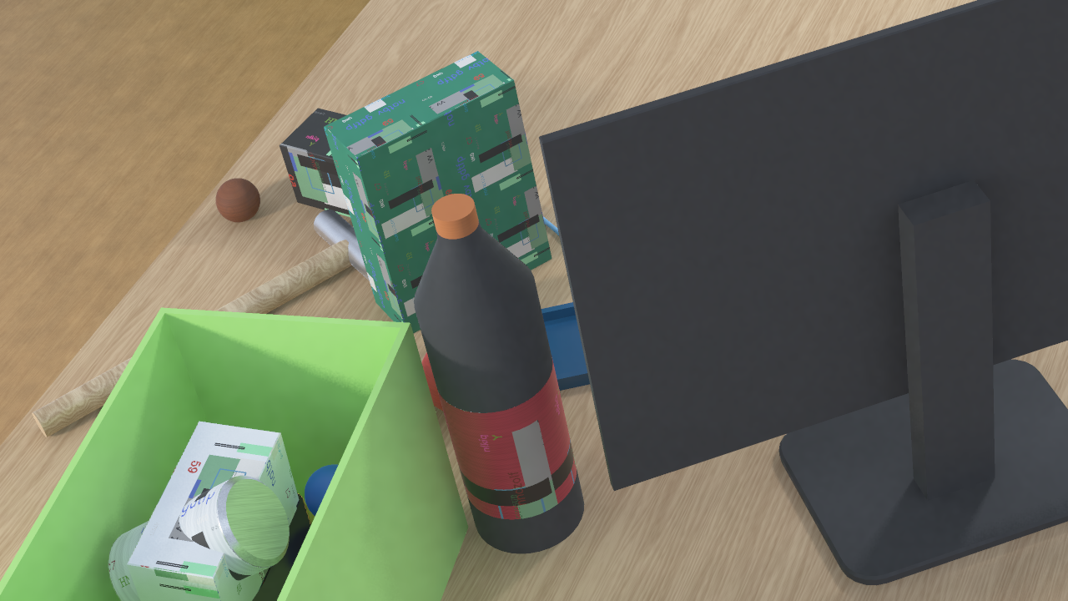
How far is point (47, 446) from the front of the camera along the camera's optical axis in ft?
5.504

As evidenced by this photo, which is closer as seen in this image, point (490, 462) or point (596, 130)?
point (596, 130)

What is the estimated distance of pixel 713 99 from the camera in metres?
1.201

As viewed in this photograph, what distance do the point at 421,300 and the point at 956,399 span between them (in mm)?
392

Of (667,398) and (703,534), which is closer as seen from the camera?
(667,398)

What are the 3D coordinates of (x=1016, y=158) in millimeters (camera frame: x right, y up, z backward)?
(325, 96, -1301)

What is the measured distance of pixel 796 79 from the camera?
1.209 metres

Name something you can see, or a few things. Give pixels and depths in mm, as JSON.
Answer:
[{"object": "ball", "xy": [238, 199], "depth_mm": 1844}]

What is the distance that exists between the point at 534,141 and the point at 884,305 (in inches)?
24.18

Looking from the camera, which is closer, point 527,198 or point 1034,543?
point 1034,543

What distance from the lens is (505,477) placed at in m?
1.437

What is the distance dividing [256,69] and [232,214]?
1.815 m

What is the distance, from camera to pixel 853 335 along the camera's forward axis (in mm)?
1361

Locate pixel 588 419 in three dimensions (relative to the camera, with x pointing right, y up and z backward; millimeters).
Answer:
(45, -98, -1591)

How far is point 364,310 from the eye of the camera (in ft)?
5.721

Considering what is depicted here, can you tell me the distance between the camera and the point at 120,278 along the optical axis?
126.32 inches

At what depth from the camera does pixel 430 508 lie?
144.1 centimetres

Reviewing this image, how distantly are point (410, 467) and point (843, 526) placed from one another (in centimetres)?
32.9
